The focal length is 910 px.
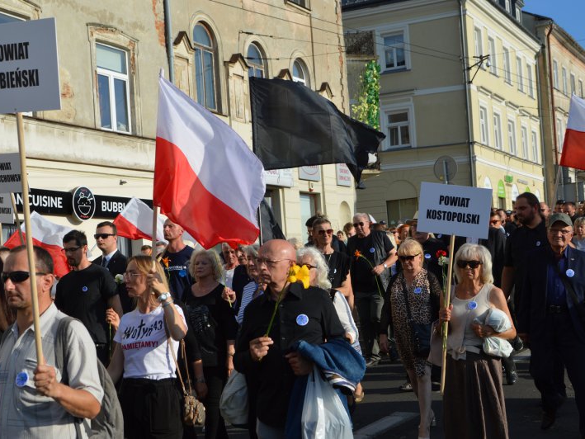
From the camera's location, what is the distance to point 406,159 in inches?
1574

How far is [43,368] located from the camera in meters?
3.81

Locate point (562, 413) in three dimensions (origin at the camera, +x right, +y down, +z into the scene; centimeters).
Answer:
(257, 185, 867)

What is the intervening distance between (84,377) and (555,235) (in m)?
5.17

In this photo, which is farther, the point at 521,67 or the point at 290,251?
the point at 521,67

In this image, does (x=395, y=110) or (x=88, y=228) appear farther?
(x=395, y=110)

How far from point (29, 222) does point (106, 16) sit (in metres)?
15.3

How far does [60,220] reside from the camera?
1670 centimetres

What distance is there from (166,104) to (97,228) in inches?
120

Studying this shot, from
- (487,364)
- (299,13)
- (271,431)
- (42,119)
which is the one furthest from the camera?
(299,13)

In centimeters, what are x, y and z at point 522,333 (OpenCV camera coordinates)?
(208, 103, 821)

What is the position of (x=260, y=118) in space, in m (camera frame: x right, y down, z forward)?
(-0.33, -1.05, 9.38)

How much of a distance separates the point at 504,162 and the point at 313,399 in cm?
3987

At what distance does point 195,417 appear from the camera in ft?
19.8

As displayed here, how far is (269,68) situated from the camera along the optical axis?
24.2 metres

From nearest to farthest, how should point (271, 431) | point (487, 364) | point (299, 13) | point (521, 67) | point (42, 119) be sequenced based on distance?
point (271, 431) < point (487, 364) < point (42, 119) < point (299, 13) < point (521, 67)

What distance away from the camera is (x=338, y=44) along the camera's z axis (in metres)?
28.1

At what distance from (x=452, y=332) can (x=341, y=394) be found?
204 cm

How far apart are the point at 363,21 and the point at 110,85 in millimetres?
23732

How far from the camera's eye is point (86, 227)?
683 inches

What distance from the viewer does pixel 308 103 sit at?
9425 millimetres

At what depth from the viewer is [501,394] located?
6.88m

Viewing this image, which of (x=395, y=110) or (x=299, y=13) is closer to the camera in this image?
(x=299, y=13)
